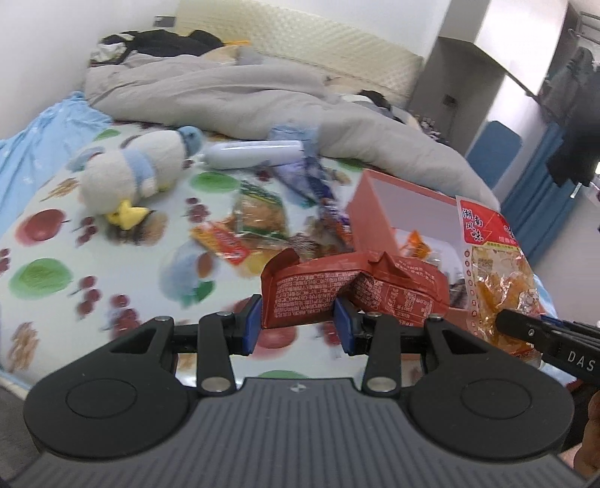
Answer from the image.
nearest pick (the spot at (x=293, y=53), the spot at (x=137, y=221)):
the spot at (x=137, y=221)
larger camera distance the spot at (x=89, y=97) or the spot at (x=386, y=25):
the spot at (x=386, y=25)
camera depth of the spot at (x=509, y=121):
153.2 centimeters
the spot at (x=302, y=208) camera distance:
57.3 centimeters
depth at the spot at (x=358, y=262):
16.6 centimeters
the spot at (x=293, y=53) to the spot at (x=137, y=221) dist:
178.2 centimeters
